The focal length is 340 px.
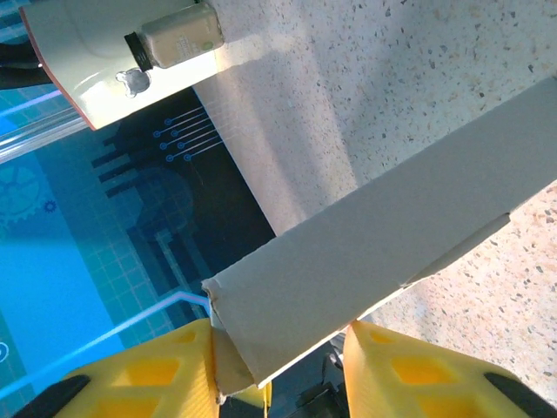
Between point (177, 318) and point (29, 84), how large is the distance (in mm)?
523

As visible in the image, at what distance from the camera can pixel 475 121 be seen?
0.352 feet

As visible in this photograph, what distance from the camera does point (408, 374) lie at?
0.237ft

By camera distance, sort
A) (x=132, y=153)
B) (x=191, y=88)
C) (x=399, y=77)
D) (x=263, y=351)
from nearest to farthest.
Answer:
(x=263, y=351), (x=399, y=77), (x=132, y=153), (x=191, y=88)

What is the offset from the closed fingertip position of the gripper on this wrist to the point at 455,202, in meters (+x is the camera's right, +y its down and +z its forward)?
(0.048, -0.037, 0.002)

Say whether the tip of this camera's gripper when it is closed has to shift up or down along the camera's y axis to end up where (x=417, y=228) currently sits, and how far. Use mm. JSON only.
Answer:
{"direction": "up", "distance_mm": 30}

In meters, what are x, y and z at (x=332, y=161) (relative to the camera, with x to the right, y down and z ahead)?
(0.046, -0.045, 0.302)

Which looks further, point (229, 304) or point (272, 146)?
point (272, 146)

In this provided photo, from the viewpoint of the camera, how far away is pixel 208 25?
392 millimetres

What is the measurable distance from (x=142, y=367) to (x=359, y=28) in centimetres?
18.9

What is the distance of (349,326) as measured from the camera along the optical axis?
0.086 meters

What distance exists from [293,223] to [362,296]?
466 mm

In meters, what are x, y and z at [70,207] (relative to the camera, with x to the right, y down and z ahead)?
(-0.490, -0.011, 0.790)

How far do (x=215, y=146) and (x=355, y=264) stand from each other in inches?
32.21

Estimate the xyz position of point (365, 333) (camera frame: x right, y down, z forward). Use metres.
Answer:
(0.020, 0.029, 0.081)

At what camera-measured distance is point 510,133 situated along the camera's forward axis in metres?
0.104

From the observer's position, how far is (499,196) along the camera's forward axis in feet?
0.314

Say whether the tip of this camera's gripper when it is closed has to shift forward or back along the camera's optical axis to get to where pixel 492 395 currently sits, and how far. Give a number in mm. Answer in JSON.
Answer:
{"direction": "back", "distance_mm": 36}

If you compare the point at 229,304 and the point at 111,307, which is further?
the point at 111,307

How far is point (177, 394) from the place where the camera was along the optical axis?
5.8cm

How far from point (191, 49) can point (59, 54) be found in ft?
0.495

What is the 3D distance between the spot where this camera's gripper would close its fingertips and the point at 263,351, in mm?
13

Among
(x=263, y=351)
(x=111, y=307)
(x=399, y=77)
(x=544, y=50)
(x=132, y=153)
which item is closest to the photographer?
(x=263, y=351)

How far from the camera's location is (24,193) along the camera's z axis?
0.787m

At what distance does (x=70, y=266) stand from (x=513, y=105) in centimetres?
86.6

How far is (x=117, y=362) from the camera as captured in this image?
6.9 cm

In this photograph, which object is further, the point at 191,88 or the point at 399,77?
the point at 191,88
